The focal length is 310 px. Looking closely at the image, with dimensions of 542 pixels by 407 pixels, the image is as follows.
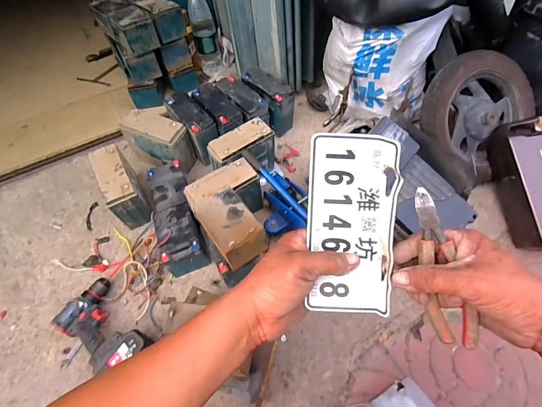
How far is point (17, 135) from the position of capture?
121.3 cm

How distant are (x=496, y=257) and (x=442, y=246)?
4.6 centimetres

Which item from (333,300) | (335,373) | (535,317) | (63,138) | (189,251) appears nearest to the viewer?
(535,317)

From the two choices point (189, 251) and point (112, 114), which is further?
point (112, 114)

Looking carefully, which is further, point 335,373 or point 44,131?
point 44,131

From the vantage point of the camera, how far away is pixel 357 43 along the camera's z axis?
839mm

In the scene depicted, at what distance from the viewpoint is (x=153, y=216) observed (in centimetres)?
83.1

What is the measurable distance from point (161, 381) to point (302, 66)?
3.559ft

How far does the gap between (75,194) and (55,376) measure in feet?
1.68

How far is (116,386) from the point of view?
10.37 inches

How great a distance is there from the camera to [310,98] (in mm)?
1138

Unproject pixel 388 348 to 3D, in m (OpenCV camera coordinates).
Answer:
(0.275, 0.337, 0.734)

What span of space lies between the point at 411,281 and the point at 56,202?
1.05 meters

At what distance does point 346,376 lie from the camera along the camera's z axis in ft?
2.31

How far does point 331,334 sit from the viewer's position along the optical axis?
2.400ft

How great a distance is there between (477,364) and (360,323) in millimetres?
266

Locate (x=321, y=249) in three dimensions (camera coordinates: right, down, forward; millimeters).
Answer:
(54, 48, 332)

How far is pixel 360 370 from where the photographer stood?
0.71m

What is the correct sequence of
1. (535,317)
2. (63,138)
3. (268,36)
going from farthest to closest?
(63,138) > (268,36) > (535,317)

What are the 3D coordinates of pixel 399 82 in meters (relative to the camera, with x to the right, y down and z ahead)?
(0.383, -0.358, 0.896)

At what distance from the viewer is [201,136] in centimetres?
91.6

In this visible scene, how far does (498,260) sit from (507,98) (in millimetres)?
855

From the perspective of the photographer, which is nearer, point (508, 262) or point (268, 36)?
point (508, 262)
